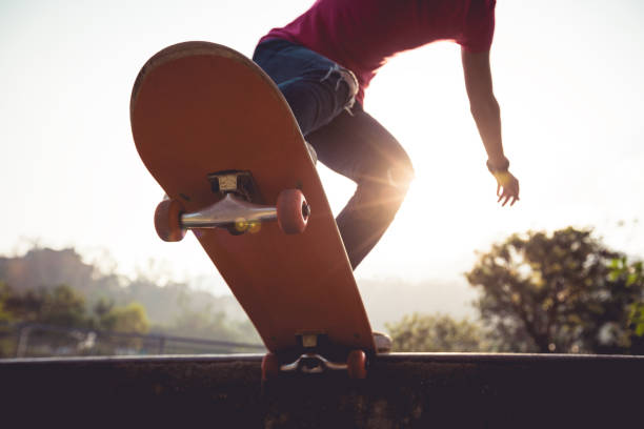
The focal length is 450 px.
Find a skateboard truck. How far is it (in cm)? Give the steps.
Position in the image: (234, 209)
Edges: (155, 216), (307, 203)
Size in pixels = √((307 − 155)² + (216 − 203)²) = 153 px
Physical size ≈ 19.5 cm
Depth = focal length × physical size ÷ size in pixels = 450 × 19.5 ÷ 153 = 57.4 cm
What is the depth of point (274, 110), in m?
0.59
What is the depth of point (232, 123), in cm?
60.3
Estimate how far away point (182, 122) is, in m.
0.61
